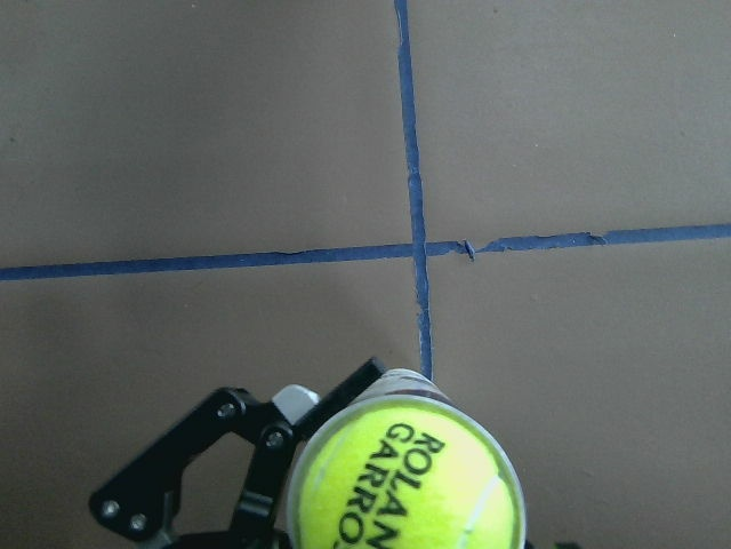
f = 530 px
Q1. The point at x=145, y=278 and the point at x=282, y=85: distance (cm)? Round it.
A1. About 18 cm apart.

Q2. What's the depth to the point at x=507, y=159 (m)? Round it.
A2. 0.39 m.

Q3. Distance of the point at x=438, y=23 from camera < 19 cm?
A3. no

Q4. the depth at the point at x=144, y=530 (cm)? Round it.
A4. About 18 cm from the camera.

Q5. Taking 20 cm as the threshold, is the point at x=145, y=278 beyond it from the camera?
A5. yes

